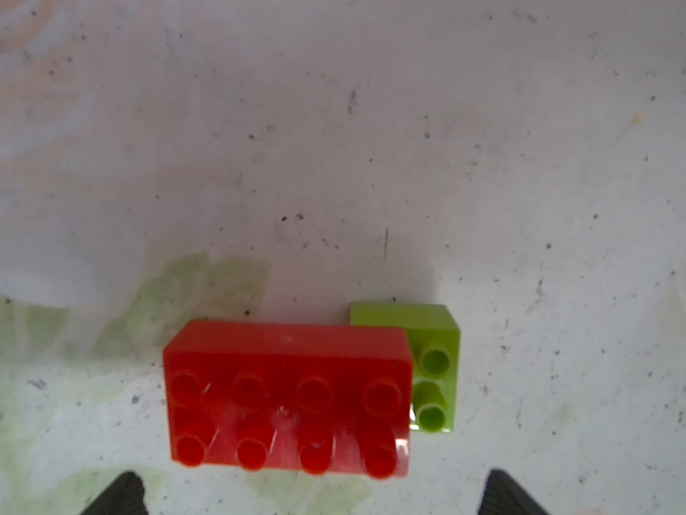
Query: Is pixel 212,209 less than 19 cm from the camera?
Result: yes
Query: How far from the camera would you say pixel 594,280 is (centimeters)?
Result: 17.8 cm
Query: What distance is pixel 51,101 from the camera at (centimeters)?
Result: 9.9 cm
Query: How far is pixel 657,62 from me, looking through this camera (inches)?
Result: 6.4 in
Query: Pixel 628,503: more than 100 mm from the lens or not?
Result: yes
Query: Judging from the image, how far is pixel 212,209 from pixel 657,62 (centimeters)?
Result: 16.9 cm
